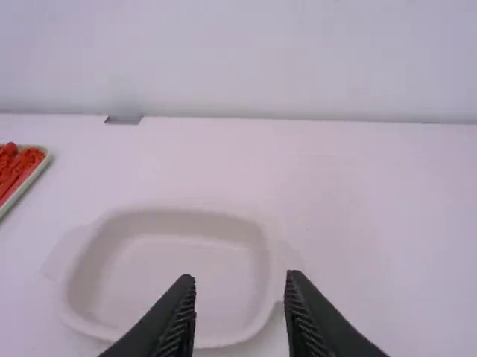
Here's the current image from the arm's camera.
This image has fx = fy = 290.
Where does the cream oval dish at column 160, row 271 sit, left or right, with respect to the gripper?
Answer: left
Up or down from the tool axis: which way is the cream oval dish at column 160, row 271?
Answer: down
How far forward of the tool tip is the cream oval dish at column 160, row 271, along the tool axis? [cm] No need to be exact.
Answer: approximately 16 cm
